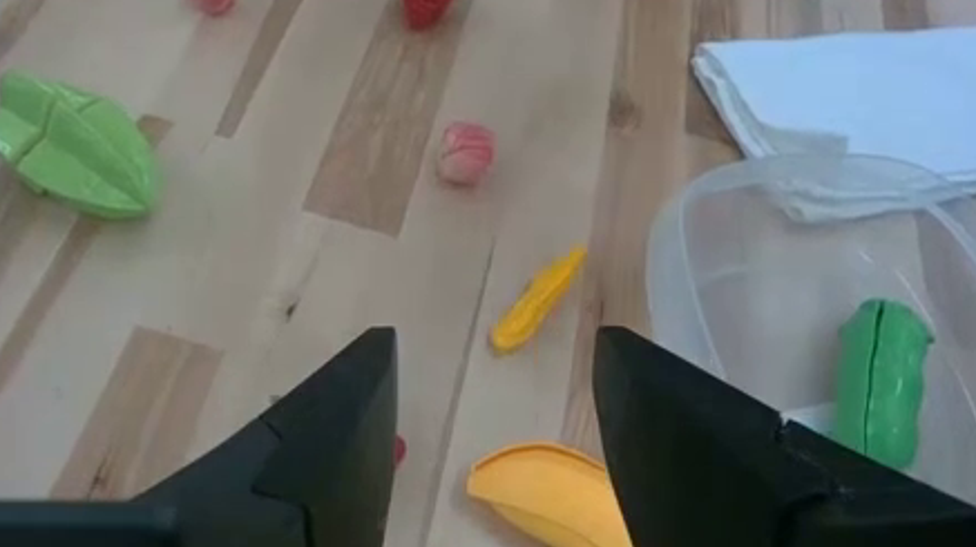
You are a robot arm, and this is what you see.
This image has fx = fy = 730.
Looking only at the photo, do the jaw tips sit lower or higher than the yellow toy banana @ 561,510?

higher

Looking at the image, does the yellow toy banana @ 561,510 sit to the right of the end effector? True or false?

true

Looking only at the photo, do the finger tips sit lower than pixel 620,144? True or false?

true

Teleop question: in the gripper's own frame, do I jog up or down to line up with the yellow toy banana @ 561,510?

down

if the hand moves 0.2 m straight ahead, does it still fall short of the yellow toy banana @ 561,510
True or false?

false

